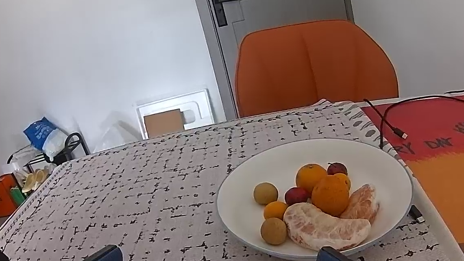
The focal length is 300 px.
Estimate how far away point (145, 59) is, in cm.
173.5
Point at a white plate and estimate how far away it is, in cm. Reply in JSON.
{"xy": [368, 164], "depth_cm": 32.9}
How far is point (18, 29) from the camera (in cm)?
161.2
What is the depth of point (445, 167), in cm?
32.6
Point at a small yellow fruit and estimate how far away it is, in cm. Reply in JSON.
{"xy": [273, 229], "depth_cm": 28.1}
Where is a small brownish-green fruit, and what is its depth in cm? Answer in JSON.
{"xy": [266, 194], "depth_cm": 33.9}
